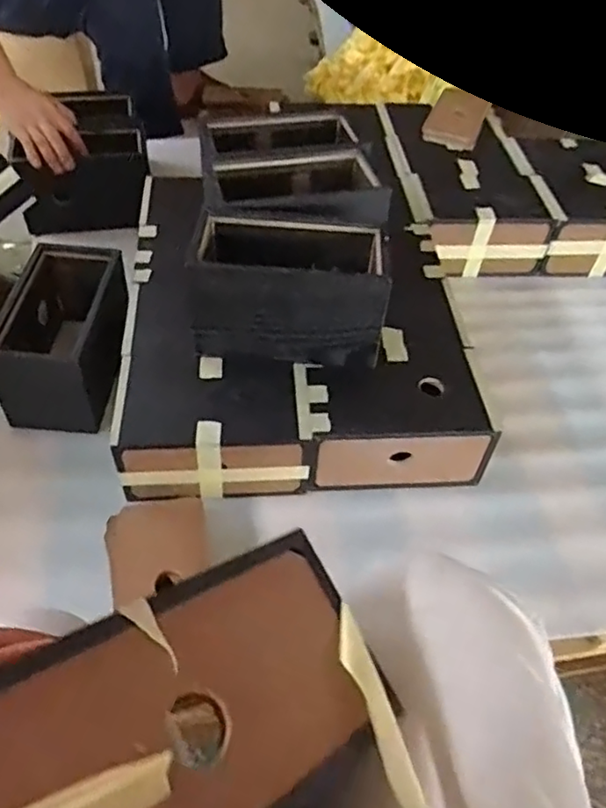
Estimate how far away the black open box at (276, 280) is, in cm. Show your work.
Endpoints: (188, 289), (390, 289)
Real size ≈ 23.4 cm
Size in pixels = 390 - 188 = 202 px
Focal length ≈ 630 px
Distance = focal length * real size / size in pixels = 630 * 23.4 / 202 = 73.0 cm
